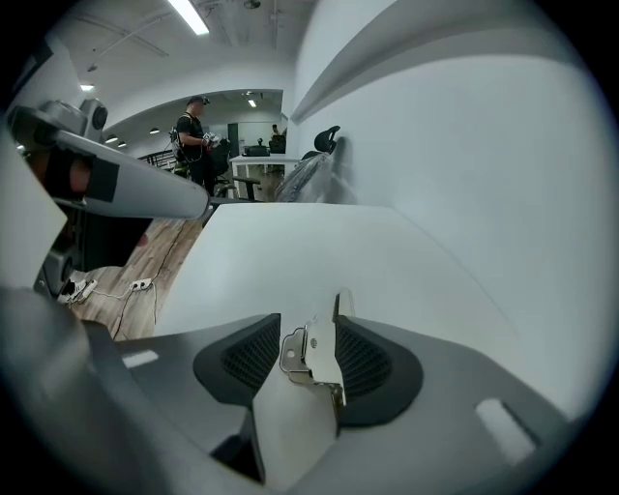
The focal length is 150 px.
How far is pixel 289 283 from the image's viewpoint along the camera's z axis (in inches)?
8.30

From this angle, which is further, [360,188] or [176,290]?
[360,188]

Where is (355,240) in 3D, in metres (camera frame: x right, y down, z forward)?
(0.110, -0.010, 0.315)

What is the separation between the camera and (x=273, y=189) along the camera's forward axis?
3196mm

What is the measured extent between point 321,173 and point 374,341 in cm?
84.2

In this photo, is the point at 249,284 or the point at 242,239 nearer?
the point at 249,284

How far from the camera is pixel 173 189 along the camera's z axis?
0.067 meters

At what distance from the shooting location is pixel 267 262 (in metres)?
0.240

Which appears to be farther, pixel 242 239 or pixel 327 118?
pixel 327 118

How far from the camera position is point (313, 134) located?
153.5 cm

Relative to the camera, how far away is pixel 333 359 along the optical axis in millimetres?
128

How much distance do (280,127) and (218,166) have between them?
2357 millimetres

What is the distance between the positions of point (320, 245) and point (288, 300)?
13.7 cm

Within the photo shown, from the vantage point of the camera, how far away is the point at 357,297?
0.200m

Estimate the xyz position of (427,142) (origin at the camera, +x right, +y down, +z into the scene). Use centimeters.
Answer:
(37.6, -31.5, 31.7)

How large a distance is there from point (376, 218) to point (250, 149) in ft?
7.055

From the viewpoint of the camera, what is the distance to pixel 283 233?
1.028ft

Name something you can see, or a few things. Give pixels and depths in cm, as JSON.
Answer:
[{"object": "standing person", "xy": [192, 140], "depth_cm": 143.3}]
